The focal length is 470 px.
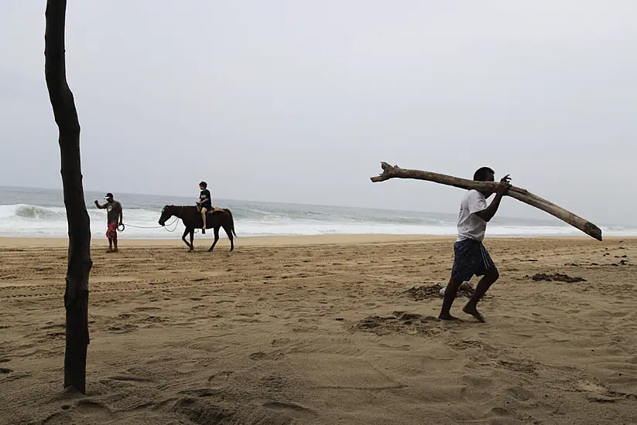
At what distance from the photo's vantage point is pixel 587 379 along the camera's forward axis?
363cm

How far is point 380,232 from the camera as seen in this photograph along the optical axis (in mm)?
28531

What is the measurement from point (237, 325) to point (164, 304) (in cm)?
160

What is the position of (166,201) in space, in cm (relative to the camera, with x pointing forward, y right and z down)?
(7769, -2504, -185)

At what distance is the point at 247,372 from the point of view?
11.6 feet

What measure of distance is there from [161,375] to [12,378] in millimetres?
985

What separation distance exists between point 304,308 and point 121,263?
5.89m

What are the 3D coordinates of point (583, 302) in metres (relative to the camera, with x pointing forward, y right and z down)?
(6.44, 3.62, 1.23)

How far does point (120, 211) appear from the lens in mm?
12570

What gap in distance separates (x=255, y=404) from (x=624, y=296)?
639cm

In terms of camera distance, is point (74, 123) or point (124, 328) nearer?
point (74, 123)

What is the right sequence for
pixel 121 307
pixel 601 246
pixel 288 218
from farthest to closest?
pixel 288 218 > pixel 601 246 > pixel 121 307

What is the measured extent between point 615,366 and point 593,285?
461cm

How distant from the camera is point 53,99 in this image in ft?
8.74

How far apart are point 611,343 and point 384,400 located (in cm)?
279

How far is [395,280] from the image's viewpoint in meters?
8.58

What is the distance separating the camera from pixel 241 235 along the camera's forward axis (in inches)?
838

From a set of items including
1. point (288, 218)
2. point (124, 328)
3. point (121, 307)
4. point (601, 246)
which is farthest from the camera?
point (288, 218)

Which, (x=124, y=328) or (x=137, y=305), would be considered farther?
(x=137, y=305)

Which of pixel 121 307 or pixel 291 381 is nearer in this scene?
pixel 291 381

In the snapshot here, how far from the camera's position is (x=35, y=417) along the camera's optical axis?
2.70 metres

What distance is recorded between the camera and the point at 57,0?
2.55m

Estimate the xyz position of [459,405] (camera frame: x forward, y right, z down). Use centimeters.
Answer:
(312, 93, 128)
